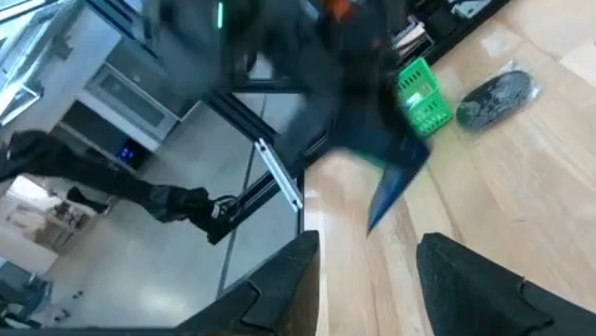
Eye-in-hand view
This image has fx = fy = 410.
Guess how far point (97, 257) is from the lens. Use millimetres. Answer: 4571 mm
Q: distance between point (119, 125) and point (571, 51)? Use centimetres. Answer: 521.8 cm
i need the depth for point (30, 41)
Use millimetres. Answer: 4455 mm
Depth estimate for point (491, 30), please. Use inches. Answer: 23.5 in
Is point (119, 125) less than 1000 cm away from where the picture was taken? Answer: yes
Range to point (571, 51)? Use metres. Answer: 0.439 m
